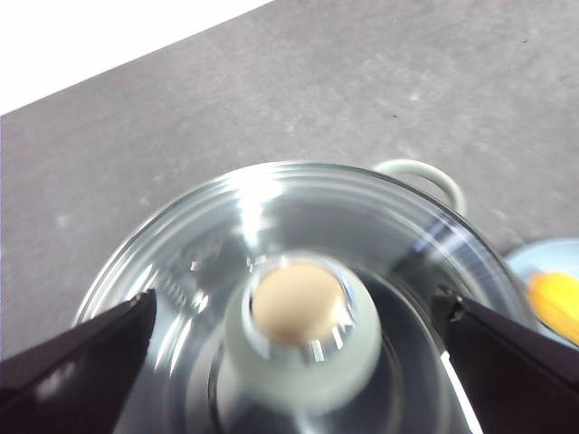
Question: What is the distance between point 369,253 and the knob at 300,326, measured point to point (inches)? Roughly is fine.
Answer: around 6 in

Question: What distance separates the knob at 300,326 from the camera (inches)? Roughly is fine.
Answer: around 6 in

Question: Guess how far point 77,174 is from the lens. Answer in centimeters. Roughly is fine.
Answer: around 46 cm

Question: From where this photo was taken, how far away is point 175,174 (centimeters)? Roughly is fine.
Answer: around 45 cm

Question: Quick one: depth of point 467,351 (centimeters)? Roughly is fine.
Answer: around 11 cm

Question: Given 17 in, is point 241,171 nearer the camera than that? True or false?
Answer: true

